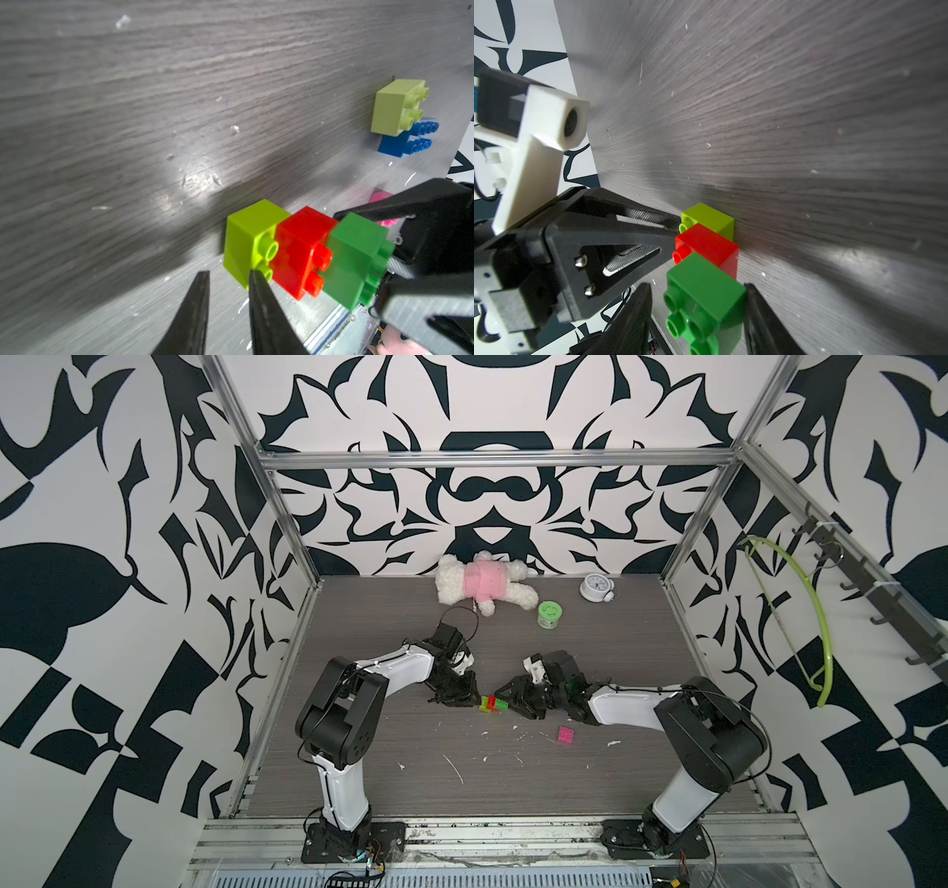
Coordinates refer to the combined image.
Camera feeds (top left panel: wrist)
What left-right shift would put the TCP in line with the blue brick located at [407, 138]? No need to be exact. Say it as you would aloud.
Right: sixteen centimetres.
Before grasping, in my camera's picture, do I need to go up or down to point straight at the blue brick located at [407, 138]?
Up.
